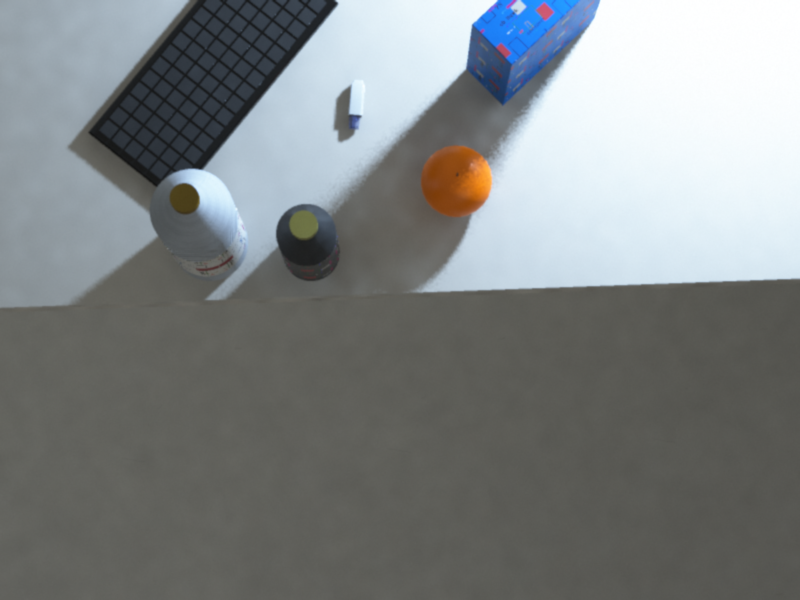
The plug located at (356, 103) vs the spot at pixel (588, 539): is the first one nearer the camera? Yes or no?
Yes
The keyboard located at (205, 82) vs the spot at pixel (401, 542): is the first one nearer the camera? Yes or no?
Yes
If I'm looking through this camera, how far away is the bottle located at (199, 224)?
229 centimeters
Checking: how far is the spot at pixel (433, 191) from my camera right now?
250 centimeters
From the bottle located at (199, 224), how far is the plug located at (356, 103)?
35 centimeters
